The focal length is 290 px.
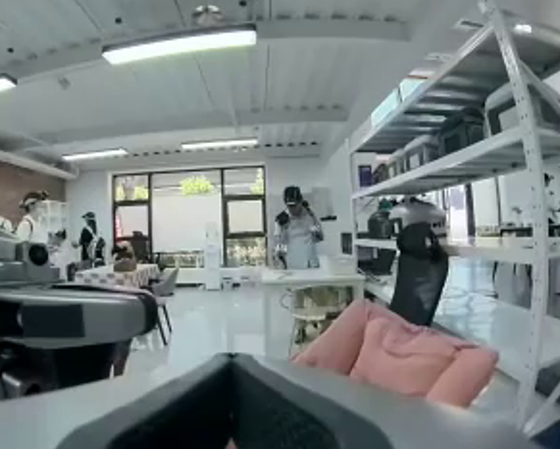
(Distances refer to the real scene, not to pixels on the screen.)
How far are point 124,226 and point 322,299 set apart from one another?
4.135m

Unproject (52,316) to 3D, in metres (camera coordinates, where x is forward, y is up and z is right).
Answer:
(0.133, -0.055, -0.129)

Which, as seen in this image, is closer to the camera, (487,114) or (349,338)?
(349,338)

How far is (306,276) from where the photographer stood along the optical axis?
2.394 m

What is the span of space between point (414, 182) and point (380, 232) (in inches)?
28.03

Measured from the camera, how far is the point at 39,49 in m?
1.893

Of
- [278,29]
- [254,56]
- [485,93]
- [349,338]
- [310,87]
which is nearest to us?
[349,338]

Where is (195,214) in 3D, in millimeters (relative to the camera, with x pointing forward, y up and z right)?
(5184, 173, -1550)

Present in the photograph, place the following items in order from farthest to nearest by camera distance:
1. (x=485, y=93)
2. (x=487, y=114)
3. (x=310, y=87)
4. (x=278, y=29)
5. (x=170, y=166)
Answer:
(x=170, y=166) → (x=310, y=87) → (x=278, y=29) → (x=485, y=93) → (x=487, y=114)

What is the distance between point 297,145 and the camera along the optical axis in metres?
5.324

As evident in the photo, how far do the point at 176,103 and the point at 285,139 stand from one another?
81.80 inches

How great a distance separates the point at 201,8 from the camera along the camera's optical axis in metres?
1.548

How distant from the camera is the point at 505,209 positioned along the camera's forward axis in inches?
270.91

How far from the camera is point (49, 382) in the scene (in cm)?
15.2

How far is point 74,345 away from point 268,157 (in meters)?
5.333

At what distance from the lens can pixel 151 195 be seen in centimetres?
506.3

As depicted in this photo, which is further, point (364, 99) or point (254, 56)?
point (364, 99)

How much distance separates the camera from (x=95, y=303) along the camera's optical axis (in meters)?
0.141

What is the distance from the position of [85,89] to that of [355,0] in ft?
9.993

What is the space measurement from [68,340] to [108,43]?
2.955 metres

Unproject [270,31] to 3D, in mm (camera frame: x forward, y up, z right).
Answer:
(2199, 1633, -40)

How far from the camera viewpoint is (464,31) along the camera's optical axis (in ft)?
16.219

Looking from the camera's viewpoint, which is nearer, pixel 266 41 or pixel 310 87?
pixel 266 41
